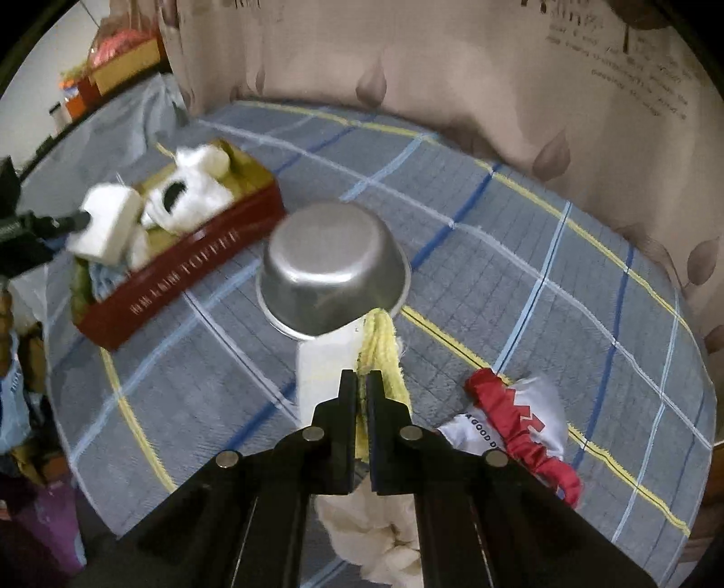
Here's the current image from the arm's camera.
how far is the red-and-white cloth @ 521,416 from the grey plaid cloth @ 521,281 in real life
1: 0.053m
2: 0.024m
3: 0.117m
3

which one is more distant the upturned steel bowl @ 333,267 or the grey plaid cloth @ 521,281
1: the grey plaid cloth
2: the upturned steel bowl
1

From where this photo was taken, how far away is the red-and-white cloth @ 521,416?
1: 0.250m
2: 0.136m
2

